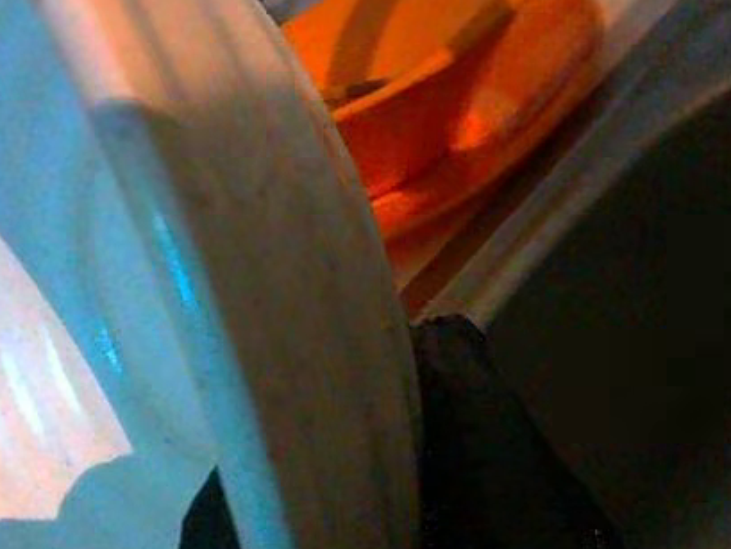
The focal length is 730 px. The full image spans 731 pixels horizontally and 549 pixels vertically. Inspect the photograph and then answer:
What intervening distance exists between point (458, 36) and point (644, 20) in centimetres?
13.5

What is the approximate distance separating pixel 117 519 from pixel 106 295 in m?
0.049

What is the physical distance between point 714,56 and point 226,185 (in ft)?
0.912

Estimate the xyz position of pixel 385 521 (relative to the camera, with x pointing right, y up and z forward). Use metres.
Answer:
(0.002, -0.021, 0.060)

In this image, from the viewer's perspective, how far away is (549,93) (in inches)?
10.87

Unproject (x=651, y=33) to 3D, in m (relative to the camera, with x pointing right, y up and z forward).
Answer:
(0.121, 0.103, 0.314)

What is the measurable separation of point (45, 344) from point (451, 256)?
0.139 m

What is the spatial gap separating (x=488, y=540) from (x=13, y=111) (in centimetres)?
11.1

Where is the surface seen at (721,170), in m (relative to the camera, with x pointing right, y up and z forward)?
(0.128, 0.038, 0.266)

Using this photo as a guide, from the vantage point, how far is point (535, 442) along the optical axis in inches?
2.71

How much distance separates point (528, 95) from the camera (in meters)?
0.275

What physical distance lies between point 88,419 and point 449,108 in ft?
0.567

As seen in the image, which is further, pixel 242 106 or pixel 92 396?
pixel 92 396

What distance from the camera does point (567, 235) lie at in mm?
241

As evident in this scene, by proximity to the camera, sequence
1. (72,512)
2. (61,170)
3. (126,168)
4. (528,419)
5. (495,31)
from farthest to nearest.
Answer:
(495,31), (72,512), (61,170), (528,419), (126,168)

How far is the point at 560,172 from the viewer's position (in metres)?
0.261

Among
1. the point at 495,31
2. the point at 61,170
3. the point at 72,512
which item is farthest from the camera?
the point at 495,31

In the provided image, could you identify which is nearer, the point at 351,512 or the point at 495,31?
the point at 351,512

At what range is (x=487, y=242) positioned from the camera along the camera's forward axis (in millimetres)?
246

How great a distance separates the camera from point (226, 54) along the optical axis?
2.38 inches

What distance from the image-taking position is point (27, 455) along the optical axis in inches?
6.20

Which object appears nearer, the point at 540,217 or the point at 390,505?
the point at 390,505

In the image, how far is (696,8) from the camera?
0.313m
